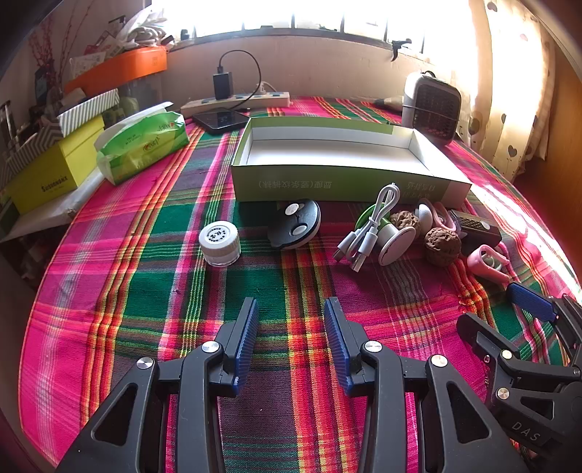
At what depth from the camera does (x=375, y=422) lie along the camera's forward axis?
0.143 feet

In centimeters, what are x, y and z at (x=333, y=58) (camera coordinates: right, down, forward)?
(12.2, -54.1, 46.3)

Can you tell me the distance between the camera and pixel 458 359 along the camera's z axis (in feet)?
0.325

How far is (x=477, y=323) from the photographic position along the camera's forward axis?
0.096 metres

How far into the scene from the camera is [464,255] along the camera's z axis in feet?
0.505

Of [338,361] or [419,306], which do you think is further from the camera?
[419,306]

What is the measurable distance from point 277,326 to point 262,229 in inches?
3.12

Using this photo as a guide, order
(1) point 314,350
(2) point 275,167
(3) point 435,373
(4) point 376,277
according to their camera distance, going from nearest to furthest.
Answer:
(3) point 435,373 < (1) point 314,350 < (4) point 376,277 < (2) point 275,167

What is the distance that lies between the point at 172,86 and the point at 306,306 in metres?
0.691

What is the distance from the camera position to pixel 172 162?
0.835ft

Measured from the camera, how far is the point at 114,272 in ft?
0.458

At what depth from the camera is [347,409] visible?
0.291 ft

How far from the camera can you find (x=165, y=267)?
145 mm

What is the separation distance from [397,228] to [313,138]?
0.196 m

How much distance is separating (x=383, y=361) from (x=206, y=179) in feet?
0.745

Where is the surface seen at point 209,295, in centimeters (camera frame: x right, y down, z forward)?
(-5.1, 3.0, 13.2)

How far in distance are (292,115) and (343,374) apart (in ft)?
1.383

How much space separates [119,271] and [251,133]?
230mm

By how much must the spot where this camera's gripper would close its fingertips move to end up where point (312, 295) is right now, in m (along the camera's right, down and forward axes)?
(0.014, -0.006, 0.004)

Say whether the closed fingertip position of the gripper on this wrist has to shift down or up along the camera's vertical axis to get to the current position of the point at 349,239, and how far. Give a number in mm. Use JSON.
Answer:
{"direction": "up", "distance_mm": 40}

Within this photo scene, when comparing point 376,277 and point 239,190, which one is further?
point 239,190

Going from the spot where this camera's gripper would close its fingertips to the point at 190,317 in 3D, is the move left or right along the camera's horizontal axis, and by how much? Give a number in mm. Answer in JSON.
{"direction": "left", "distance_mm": 61}

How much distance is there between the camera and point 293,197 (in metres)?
0.188

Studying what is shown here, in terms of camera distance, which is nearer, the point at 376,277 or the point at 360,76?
the point at 376,277

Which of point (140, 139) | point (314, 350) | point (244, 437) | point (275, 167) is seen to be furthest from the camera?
point (140, 139)

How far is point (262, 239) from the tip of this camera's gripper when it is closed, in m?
0.057

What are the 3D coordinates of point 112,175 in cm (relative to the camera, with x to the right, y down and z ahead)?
(-22.8, -9.2, 21.0)
